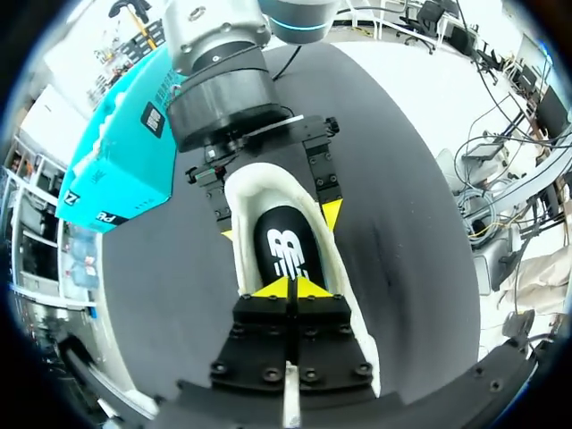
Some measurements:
Which one is more in the foreground, the spot at pixel (360, 83) or the spot at pixel (328, 223)?
Answer: The spot at pixel (328, 223).
Give me the range from the camera to the spot at pixel (389, 229).
Answer: Approximately 7.7 inches.
Any idea how far the black insole @ (287, 250) is from the spot at pixel (323, 191)?
Answer: Approximately 2.4 inches.
Estimate how far from the lens the black insole @ (287, 250) is.
Answer: Approximately 6.6 inches.
Estimate how far from the lens the spot at pixel (323, 191) is.
Answer: Approximately 6.4 inches.
